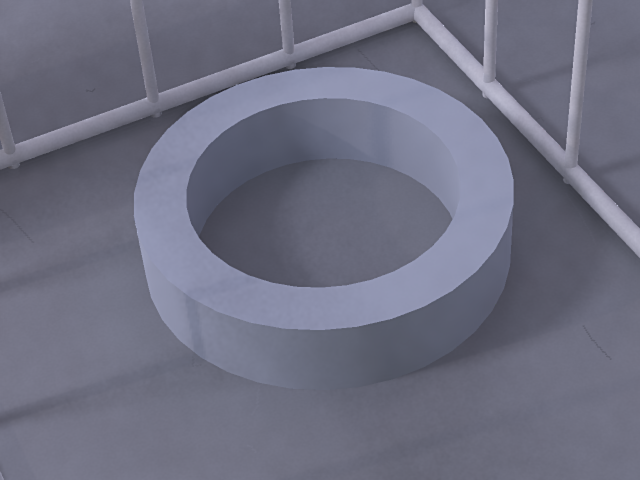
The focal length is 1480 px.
**What's the depth of pixel (x=630, y=7) in this frame? Report lengths in mm.**
approx. 499 mm

**Depth reading at pixel (x=442, y=178)? Report lengths in mm.**
approx. 430 mm

**Between pixel (x=442, y=178) and pixel (x=258, y=68), what's the distance? Report lengths in mm.**
approx. 82 mm

